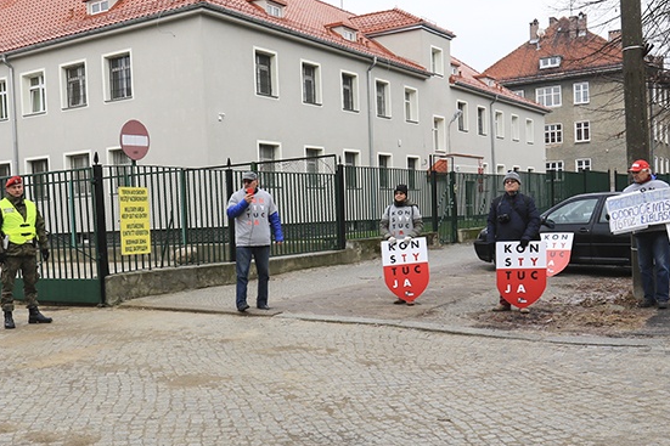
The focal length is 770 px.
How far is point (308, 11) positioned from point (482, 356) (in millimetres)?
28213

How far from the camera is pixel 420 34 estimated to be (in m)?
36.0

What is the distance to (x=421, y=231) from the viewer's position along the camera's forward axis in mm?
11508

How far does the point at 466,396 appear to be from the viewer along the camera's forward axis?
5.89 m

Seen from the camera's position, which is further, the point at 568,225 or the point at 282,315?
the point at 568,225

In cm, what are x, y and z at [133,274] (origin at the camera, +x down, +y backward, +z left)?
(81, -1202, 321)

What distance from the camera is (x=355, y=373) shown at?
678cm

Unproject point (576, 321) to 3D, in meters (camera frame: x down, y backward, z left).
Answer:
(1.17, -9.27, -2.87)

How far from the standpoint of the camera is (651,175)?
1006 centimetres

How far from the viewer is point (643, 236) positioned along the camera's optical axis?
10.1m

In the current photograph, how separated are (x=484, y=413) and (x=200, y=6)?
20787 millimetres

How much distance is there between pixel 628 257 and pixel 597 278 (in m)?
0.63

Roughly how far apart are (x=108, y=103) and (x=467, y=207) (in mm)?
12600

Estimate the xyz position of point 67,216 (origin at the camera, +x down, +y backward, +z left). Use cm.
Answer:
(-10, -1199, 426)

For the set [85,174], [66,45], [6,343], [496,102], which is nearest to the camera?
[6,343]

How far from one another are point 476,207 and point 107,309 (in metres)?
16.3

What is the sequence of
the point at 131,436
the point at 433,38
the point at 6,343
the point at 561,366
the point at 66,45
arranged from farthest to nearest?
the point at 433,38 → the point at 66,45 → the point at 6,343 → the point at 561,366 → the point at 131,436

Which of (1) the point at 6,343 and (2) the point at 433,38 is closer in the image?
(1) the point at 6,343

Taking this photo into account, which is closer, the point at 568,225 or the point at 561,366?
the point at 561,366

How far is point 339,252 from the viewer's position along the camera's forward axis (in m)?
17.6

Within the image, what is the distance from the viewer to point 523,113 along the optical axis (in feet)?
160

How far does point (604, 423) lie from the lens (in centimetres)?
513

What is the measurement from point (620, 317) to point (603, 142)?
51.4 meters
